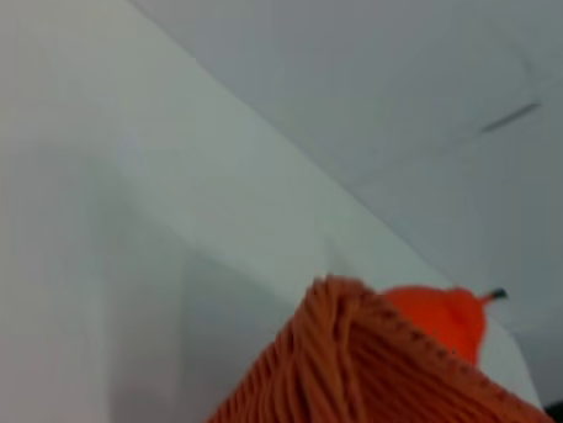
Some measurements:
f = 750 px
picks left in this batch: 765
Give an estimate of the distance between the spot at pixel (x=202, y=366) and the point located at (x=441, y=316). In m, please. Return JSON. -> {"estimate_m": 0.180}
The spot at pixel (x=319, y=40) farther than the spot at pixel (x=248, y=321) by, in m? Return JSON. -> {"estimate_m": 0.076}
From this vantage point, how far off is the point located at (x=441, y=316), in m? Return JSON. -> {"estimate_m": 0.449}
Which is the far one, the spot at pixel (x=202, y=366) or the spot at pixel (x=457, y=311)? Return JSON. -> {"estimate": "spot at pixel (x=457, y=311)"}
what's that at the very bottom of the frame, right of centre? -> It's a ribbed thing with a pointed top, though I can't tell exactly what it is.
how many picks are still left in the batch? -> There are 765 picks left.
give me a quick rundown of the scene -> The view is blurry and mostly pale grey-white surfaces, with a diagonal edge running from the top left towards the lower right. A ridged orange-brown piece sticks up at the bottom, with a brighter orange-red object that has a dark tip behind it. There's also a short dark mark on the grey area at the upper right.
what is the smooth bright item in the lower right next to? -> It's right next to the ridged rust-coloured piece, partly hidden behind it.
